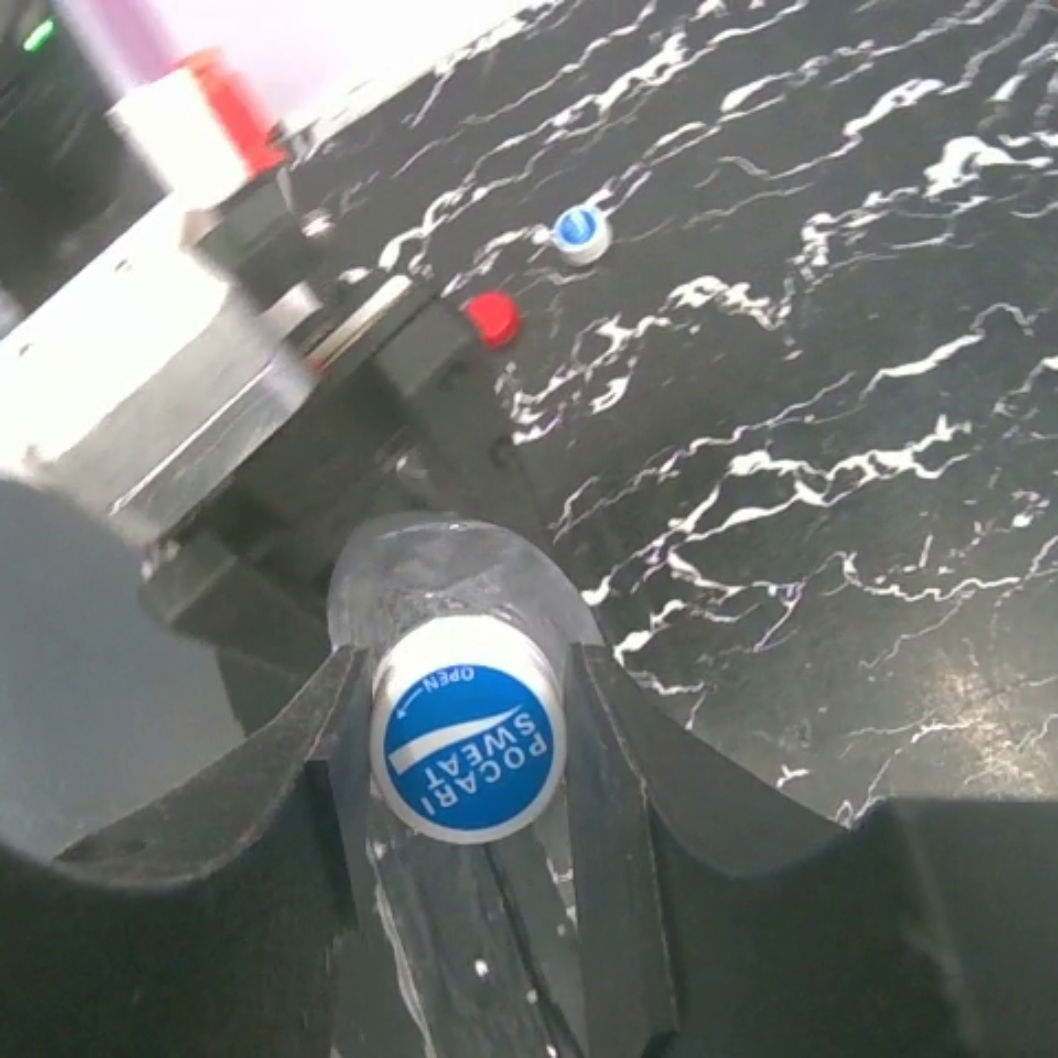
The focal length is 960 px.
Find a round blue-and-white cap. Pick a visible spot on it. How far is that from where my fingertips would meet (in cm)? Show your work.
Where the fingertips would meet: pixel (474, 661), depth ≈ 14.9 cm
Round blue-and-white cap: pixel (468, 695), depth ≈ 13.0 cm
Forward = object depth − fingertip depth = 13.0 − 14.9 = -1.9 cm
Right of the fingertips ≈ -0.1 cm
Down from the fingertips ≈ 0.2 cm
Straight-line distance = √(forward² + right² + down²) = √((-1.9)² + (-0.1)² + 0.2²) = 1.9 cm
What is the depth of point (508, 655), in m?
0.132
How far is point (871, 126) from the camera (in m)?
0.524
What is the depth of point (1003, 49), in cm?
50.7
